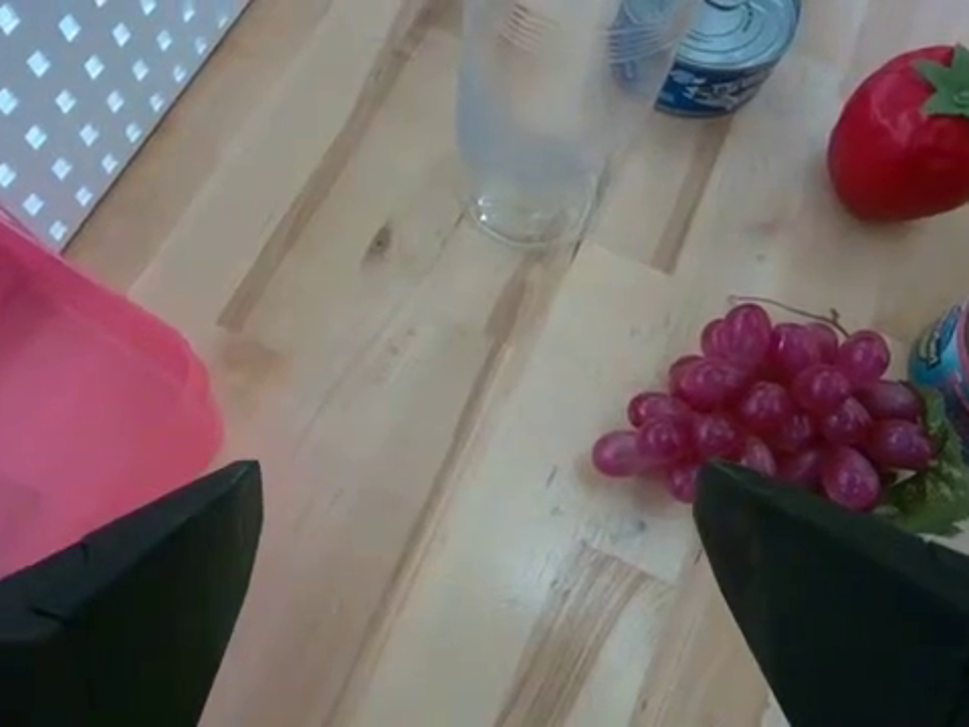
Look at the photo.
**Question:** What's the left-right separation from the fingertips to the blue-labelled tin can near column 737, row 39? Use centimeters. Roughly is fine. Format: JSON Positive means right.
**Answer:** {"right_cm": 14}

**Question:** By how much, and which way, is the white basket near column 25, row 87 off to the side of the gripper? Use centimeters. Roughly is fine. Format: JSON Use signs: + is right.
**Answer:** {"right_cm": -16}

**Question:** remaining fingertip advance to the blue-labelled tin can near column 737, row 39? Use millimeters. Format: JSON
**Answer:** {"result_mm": 243}

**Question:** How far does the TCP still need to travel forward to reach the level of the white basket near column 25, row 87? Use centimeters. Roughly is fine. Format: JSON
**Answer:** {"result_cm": 17}

